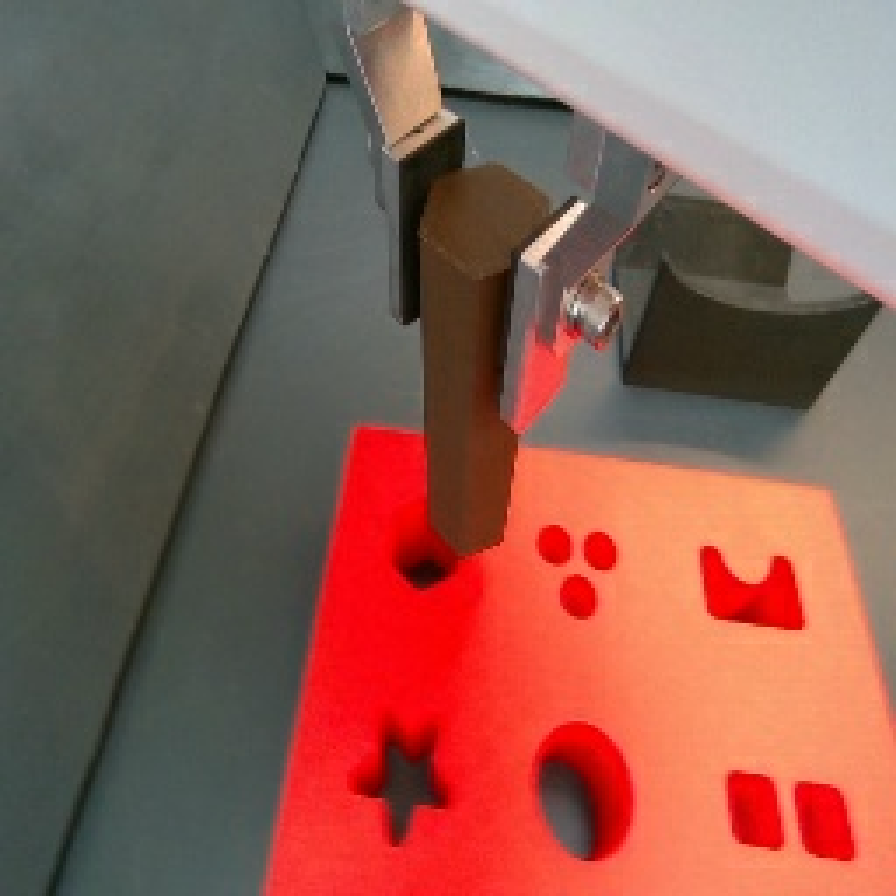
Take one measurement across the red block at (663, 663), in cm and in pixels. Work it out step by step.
True span: about 22.8 cm
Edge pixels: (309, 663), (873, 663)
Span in pixels = 873 - 309 = 564 px
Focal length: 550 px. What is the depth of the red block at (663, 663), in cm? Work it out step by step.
Depth = focal length * true span / span in pixels = 550 * 22.8 / 564 = 22.2 cm
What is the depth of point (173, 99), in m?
0.349
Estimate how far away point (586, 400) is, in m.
0.340
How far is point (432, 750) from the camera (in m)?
0.246
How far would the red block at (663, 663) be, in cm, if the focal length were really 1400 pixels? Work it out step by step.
Depth = focal length * true span / span in pixels = 1400 * 22.8 / 564 = 56.6 cm
